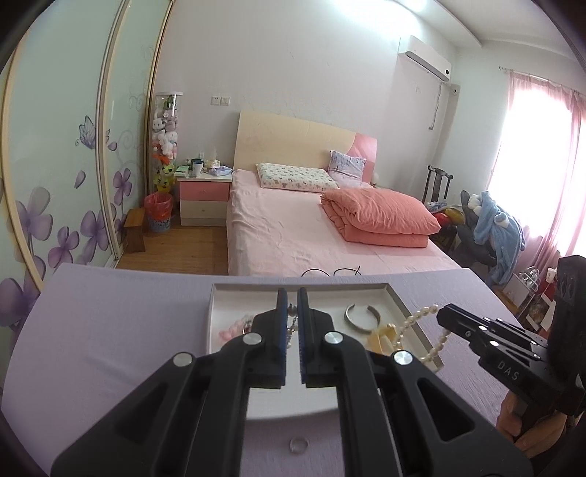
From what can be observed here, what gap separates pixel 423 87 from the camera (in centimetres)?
198.6

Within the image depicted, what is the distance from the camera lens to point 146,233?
1627 mm

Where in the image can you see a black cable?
[322,270]

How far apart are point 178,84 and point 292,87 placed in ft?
3.49

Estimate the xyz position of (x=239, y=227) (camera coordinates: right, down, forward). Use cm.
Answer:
(-28.5, -6.5, 119.8)

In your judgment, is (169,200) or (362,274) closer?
(362,274)

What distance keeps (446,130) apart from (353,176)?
1.72 meters

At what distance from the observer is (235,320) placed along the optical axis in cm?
31.0

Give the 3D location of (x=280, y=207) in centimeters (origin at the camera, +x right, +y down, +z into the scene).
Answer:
(-7.6, -20.5, 146.0)

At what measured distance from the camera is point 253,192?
1.60 m

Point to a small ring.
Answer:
(298, 446)

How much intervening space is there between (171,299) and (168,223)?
1654mm

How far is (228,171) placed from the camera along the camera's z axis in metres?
1.83

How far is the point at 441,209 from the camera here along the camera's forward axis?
201.4 centimetres

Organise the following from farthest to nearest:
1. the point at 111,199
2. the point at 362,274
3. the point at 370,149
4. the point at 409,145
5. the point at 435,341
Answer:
1. the point at 409,145
2. the point at 370,149
3. the point at 111,199
4. the point at 362,274
5. the point at 435,341

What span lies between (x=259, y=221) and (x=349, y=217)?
0.51 m

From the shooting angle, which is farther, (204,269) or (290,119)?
(290,119)

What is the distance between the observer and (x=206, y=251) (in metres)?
1.61

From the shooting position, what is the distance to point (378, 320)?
0.36 m
